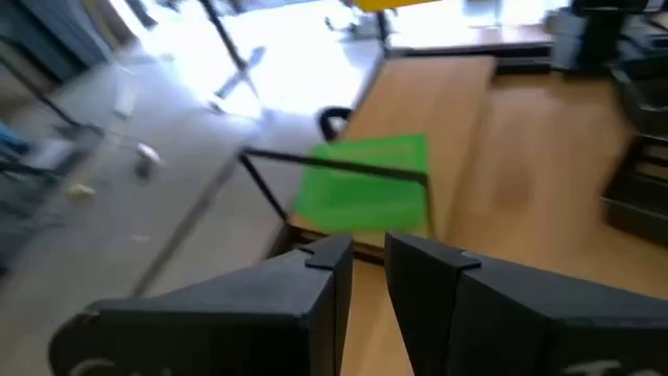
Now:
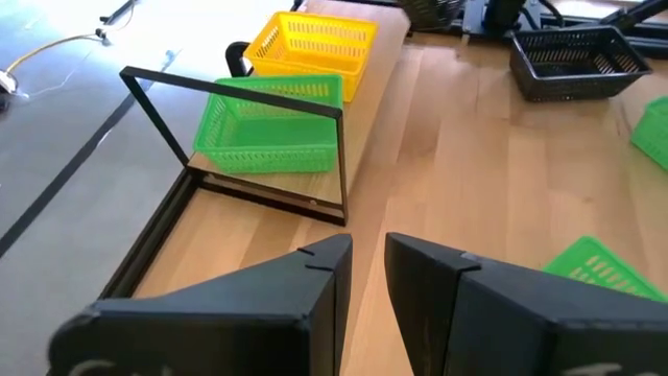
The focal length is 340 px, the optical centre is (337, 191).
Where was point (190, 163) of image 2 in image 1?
[290, 221]
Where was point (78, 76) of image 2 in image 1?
[199, 142]
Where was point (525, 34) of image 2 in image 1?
[628, 63]
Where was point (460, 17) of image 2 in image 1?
[549, 54]
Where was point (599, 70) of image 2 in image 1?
out of view
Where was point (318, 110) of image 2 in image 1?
[405, 176]
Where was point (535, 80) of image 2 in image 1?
[647, 112]
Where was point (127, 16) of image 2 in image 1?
[236, 88]
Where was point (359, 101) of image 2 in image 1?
[445, 154]
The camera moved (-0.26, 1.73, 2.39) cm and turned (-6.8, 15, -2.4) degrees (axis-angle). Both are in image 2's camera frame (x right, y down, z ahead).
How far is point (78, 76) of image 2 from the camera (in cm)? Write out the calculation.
Match in image 1: (199, 142)
Lens distortion: small
With the camera's turn undone = (199, 142) rotated by (6.8, -15, 2.4) degrees = (77, 79)
Parallax in y = 79 - 76 = 3 px, too small to triangulate
Estimated depth ≈ 215.6 cm
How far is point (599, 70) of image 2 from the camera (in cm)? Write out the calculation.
Match in image 1: out of view, so can't triangulate
Estimated depth ≈ 52.8 cm
